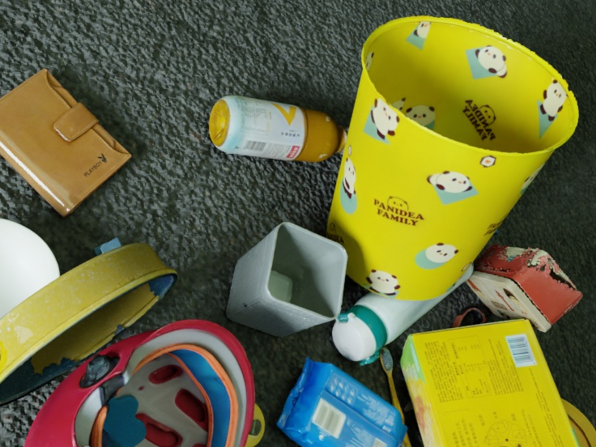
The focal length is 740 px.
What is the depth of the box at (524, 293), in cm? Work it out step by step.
Edges: (487, 248), (558, 320)
True span across the view ≈ 13.2 cm
Apparent span = √((558 − 487)² + (320 − 248)²) = 101 px
Distance = focal length × true span ÷ apparent span = 740 × 13.2 ÷ 101 = 96.7 cm
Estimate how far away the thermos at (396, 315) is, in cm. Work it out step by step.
Edges: (358, 361), (470, 265)
True span across the view ≈ 18.6 cm
Apparent span = √((470 − 358)² + (361 − 265)²) = 148 px
Distance = focal length × true span ÷ apparent span = 740 × 18.6 ÷ 148 = 93.0 cm
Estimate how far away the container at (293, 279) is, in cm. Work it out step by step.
Edges: (231, 281), (344, 281)
True span across the view ≈ 12.6 cm
Apparent span = 344 − 231 = 113 px
Distance = focal length × true span ÷ apparent span = 740 × 12.6 ÷ 113 = 82.5 cm
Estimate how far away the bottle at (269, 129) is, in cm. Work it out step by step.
Edges: (208, 121), (345, 139)
True span across the view ≈ 17.0 cm
Apparent span = √((345 − 208)² + (139 − 121)²) = 138 px
Distance = focal length × true span ÷ apparent span = 740 × 17.0 ÷ 138 = 91.2 cm
